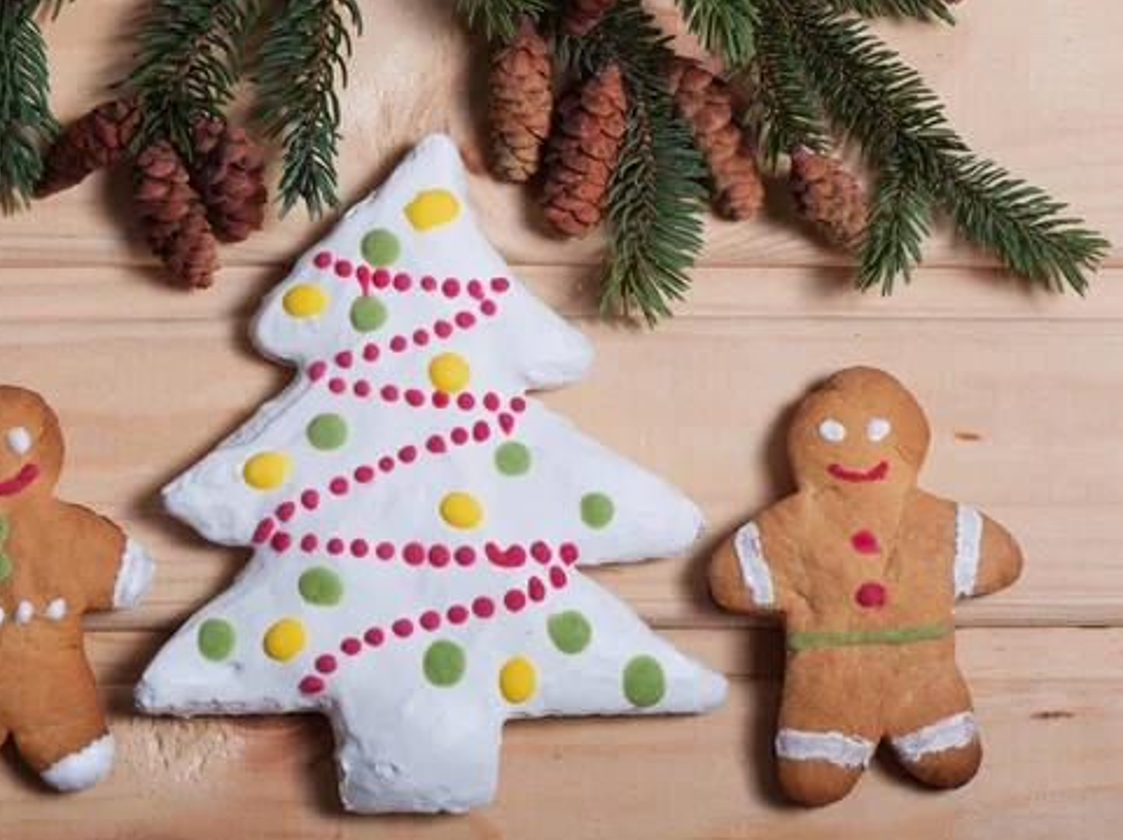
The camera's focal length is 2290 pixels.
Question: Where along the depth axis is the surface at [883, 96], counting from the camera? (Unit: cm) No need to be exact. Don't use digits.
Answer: Sixty centimetres.

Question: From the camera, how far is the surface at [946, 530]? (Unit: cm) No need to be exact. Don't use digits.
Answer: Sixty centimetres.

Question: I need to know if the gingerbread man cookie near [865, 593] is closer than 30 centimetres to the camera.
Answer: No.

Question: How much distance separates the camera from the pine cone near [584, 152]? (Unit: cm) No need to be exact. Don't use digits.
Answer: Fifty-nine centimetres.

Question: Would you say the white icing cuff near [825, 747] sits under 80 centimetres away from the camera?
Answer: Yes.

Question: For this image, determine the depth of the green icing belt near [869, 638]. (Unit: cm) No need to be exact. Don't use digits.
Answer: Fifty-nine centimetres.

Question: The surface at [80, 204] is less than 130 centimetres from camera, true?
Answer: Yes.

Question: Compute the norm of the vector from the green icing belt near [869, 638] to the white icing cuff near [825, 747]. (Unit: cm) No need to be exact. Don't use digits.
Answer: Three centimetres.

